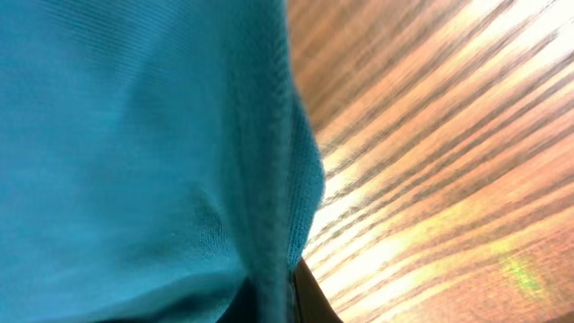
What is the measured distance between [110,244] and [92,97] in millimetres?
65

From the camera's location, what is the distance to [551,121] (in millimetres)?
87

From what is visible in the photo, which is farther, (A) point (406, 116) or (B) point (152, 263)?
(B) point (152, 263)

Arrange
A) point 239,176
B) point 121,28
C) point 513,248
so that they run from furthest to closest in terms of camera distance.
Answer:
point 513,248 → point 239,176 → point 121,28

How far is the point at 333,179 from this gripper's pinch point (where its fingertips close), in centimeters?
3.3

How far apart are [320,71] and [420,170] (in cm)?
4.8

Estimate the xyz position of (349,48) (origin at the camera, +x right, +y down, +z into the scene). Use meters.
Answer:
(0.017, -0.030, 0.077)

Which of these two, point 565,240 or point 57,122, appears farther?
point 565,240

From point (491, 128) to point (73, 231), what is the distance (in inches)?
6.12

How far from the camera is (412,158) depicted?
0.311 ft

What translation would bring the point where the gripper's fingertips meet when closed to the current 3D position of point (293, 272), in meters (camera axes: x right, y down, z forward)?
(0.003, -0.005, -0.018)

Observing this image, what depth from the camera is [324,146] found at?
9.3cm

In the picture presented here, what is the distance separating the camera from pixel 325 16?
73 mm

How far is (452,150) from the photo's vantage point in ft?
0.30

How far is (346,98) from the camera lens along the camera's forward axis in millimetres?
84

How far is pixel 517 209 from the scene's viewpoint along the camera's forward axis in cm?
10.5

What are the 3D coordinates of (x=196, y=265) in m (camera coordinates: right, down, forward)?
(-0.036, 0.043, 0.120)

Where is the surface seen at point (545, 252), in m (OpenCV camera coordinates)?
(0.107, 0.037, 0.118)

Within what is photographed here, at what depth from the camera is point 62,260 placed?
0.12 m

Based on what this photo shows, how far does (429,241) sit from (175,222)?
0.10 meters

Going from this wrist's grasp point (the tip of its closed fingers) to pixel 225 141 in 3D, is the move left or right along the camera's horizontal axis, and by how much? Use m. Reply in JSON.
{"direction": "left", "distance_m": 0.018}

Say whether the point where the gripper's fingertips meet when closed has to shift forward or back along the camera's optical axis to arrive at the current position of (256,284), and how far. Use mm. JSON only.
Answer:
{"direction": "back", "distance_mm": 25}

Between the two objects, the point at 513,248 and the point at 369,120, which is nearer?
the point at 369,120

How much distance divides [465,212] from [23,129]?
153mm

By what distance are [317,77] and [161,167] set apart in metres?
0.06

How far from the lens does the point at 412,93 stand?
83 mm

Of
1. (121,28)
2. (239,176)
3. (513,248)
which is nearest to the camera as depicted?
(121,28)
